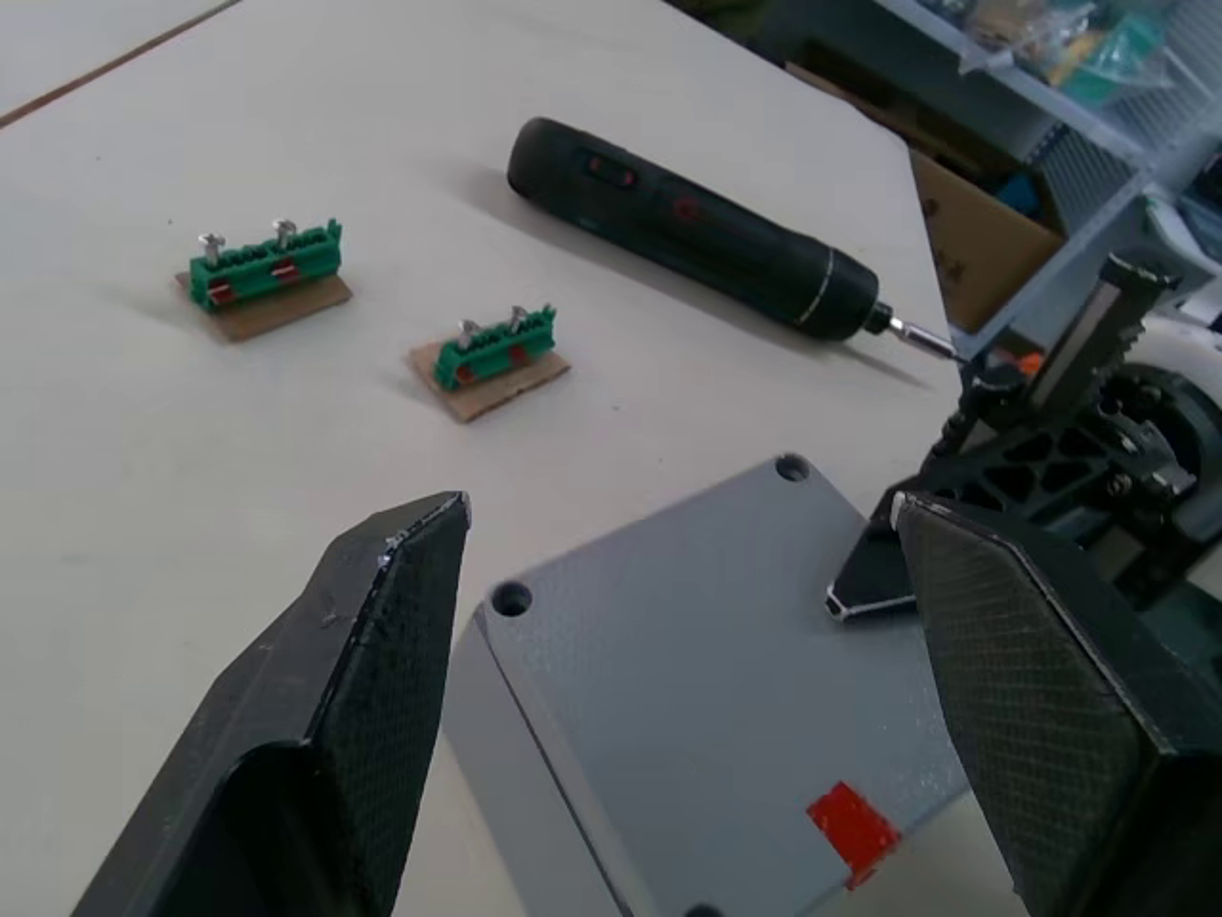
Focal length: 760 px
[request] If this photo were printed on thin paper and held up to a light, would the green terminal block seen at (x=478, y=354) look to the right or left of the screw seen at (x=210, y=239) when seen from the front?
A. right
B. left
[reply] A.
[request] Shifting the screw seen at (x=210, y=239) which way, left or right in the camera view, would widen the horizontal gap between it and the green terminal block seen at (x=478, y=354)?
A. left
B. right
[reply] A.
